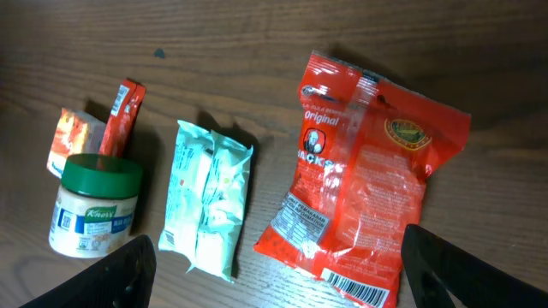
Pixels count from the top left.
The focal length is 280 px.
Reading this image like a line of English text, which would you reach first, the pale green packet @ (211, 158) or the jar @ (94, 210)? The jar
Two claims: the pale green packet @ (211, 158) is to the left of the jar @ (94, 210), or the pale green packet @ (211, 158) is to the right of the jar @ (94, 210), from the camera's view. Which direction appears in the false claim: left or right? Left
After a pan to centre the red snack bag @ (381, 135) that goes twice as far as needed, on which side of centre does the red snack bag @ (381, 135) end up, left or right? Left
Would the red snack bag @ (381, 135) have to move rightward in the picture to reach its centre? No
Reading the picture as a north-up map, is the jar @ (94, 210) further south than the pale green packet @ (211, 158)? Yes
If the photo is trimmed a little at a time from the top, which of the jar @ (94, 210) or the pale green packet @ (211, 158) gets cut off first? The pale green packet
